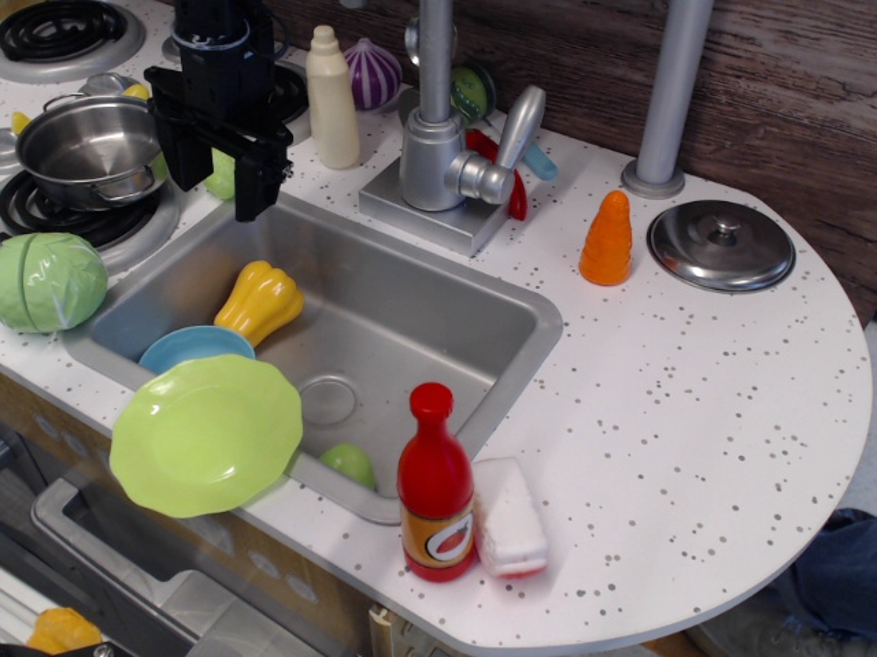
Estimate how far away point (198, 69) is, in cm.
44.3
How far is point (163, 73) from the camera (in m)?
0.481
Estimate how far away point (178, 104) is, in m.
0.486
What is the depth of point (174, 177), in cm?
51.2
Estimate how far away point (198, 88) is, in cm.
45.3
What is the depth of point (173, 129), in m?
0.486
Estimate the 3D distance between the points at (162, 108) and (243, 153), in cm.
5.9
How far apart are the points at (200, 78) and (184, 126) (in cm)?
5.1
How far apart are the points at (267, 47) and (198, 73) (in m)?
0.042
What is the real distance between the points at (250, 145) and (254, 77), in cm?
3.8
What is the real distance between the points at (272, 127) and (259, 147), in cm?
1.3
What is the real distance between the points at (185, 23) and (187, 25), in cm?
0.1
